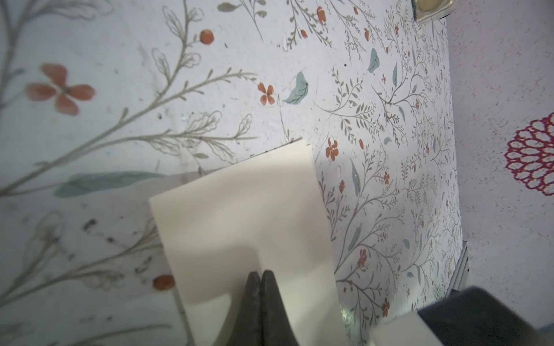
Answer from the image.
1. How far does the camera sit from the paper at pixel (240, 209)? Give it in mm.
~95 mm
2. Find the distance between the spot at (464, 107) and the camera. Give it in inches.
~19.4 in
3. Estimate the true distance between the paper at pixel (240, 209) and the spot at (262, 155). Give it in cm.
~2.9 cm
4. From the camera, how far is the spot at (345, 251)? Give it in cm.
~15.4 cm
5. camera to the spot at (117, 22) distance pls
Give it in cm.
~6.9 cm
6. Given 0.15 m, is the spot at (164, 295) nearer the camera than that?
yes
